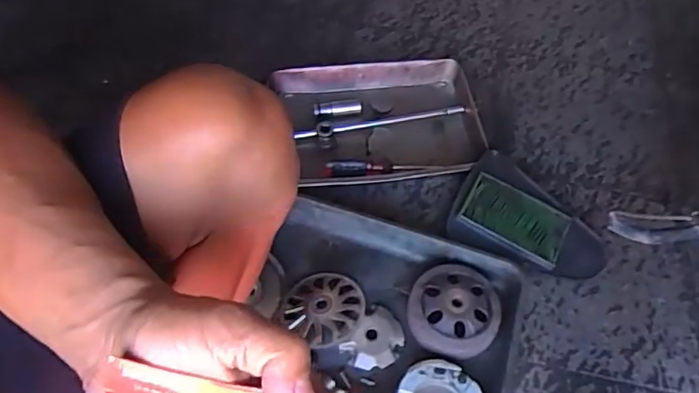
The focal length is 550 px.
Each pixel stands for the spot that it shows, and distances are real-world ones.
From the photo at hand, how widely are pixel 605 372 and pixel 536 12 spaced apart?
28.03 inches

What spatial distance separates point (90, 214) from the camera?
12.87 inches

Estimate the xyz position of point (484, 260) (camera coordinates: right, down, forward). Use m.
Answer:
(0.181, 0.085, 0.727)

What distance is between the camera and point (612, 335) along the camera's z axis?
703 mm

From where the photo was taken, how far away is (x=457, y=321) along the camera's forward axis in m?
0.674

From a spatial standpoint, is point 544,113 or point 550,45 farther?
point 550,45

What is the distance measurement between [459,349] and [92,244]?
0.474m

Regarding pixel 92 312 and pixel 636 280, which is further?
pixel 636 280

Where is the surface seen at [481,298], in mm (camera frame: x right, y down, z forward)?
(168, 127, 690)

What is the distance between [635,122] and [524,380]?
20.24 inches

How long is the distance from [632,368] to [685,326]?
0.330ft

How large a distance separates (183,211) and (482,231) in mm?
475

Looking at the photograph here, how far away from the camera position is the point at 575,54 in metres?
0.998

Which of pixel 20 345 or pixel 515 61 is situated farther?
pixel 515 61

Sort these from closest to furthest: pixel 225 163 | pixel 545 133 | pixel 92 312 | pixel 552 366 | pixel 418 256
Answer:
pixel 92 312 → pixel 225 163 → pixel 552 366 → pixel 418 256 → pixel 545 133

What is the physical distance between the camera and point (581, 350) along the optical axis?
0.694 meters

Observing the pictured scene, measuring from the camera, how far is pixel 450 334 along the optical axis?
673 mm

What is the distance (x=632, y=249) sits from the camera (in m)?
0.770

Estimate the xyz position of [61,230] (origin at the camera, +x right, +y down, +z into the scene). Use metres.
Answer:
(-0.154, 0.017, 0.313)

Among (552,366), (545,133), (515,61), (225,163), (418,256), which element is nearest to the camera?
(225,163)

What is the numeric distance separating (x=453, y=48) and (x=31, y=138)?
0.809 meters

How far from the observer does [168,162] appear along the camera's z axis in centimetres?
36.7

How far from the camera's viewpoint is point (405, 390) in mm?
642
